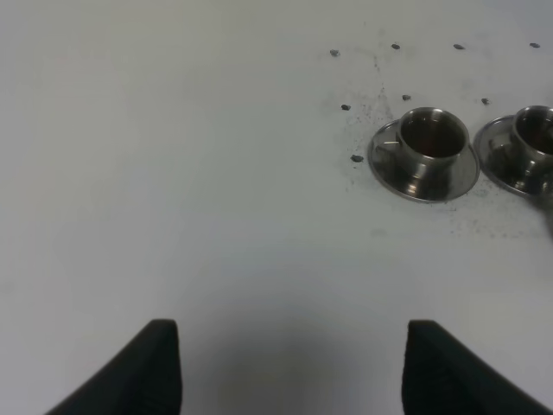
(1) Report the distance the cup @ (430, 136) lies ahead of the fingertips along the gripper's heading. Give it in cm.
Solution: 33 cm.
